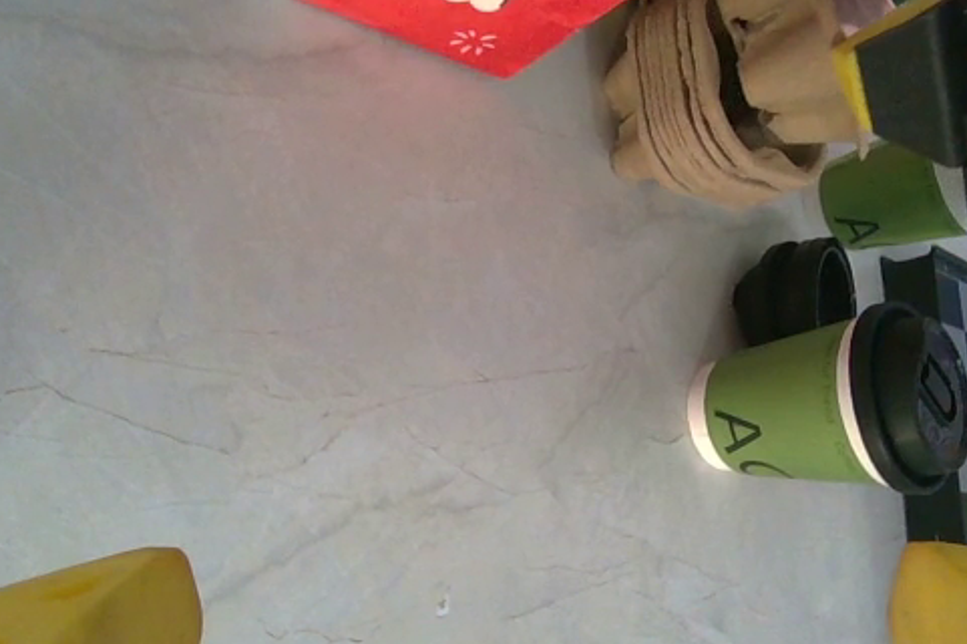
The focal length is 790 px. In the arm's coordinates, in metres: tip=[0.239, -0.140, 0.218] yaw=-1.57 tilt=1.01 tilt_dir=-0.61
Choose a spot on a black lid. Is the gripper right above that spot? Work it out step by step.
Black lid: pixel (911, 387)
Going straight down, the gripper lands at: (90, 562)
Offset right in the picture ~ 0.274 m
Offset up in the picture ~ 0.066 m
Picture right, in the arm's axes = (cos(yaw), sin(yaw)) = (cos(-1.57), sin(-1.57)) = (0.001, -1.000)
Picture up, in the arm's axes = (-sin(yaw), cos(yaw)) = (1.000, 0.001)
Move = offset right * picture right + offset up * picture up = 0.274 * (0.001, -1.000) + 0.066 * (1.000, 0.001) = (0.066, -0.274) m
Goal = tip + move = (0.239, -0.140) + (0.066, -0.274) = (0.305, -0.414) m
Distance to move = sqrt(0.066**2 + (-0.274)**2) = 0.282 m
Lined up (within 0.02 m)? 0.282 >= 0.02, so no
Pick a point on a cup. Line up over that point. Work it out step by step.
Cup: pixel (861, 401)
Going straight down, the gripper lands at: (90, 562)
Offset right in the picture ~ 0.263 m
Offset up in the picture ~ 0.061 m
Picture right, in the arm's axes = (cos(yaw), sin(yaw)) = (cos(-1.57), sin(-1.57)) = (0.001, -1.000)
Picture up, in the arm's axes = (-sin(yaw), cos(yaw)) = (1.000, 0.001)
Move = offset right * picture right + offset up * picture up = 0.263 * (0.001, -1.000) + 0.061 * (1.000, 0.001) = (0.061, -0.263) m
Goal = tip + move = (0.239, -0.140) + (0.061, -0.263) = (0.300, -0.403) m
Distance to move = sqrt(0.061**2 + (-0.263)**2) = 0.270 m
Already lined up (within 0.02 m)? 0.270 >= 0.02, so no
